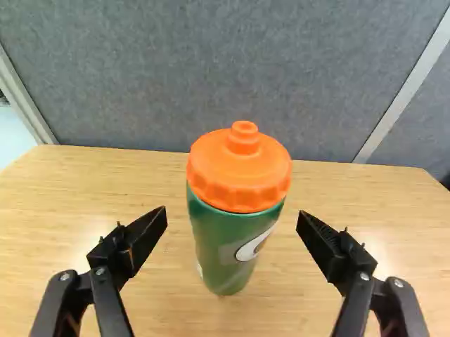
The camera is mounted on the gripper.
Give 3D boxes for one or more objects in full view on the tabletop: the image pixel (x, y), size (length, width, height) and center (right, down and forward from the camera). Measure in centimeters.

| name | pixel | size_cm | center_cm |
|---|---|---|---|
| green bottle | [238, 180] | [5.9, 5.2, 21.6] | [0.4, 6.8, 15.7] |

